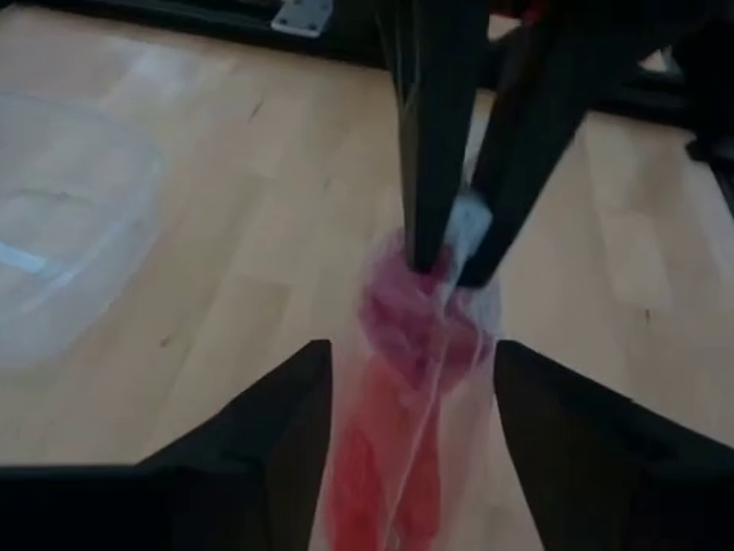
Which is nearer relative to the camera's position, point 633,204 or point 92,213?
point 92,213

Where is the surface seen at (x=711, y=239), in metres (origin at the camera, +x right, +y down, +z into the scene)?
(0.276, -0.029, 0.391)

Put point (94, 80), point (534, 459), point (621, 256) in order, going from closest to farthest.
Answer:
point (534, 459) < point (621, 256) < point (94, 80)

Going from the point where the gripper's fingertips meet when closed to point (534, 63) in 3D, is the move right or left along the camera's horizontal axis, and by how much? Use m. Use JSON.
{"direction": "right", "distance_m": 0.023}

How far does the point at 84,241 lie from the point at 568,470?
13.21 inches

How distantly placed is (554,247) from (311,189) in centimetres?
18.8

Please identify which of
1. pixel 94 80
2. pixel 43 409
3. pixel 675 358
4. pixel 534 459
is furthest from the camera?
pixel 94 80

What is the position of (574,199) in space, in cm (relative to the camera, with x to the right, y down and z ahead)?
(17.0, -6.2, 40.5)

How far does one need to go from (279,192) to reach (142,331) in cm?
14.5

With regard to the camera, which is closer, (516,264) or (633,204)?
(516,264)

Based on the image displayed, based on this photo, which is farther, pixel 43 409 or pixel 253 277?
pixel 253 277

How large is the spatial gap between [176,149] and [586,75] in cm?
36.3

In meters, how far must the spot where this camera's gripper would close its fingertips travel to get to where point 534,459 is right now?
0.032

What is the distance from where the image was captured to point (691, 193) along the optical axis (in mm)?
428

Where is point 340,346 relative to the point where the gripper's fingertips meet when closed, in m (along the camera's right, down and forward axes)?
(-0.027, 0.022, 0.184)

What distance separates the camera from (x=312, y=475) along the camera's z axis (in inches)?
3.43

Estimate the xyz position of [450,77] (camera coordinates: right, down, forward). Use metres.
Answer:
(0.016, -0.038, 0.095)

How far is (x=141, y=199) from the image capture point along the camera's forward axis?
14.02 inches

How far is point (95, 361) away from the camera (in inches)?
10.69

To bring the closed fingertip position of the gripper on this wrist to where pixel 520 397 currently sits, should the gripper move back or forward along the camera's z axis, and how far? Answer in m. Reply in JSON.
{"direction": "back", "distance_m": 0.018}

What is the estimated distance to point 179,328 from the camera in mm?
291

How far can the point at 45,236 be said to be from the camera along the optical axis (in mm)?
325

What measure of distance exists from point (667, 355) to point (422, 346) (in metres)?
0.278

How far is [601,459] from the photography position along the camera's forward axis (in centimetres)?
6.6

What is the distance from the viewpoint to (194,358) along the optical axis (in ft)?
0.915

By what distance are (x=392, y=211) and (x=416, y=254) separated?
277 mm

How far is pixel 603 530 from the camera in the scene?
0.066 meters
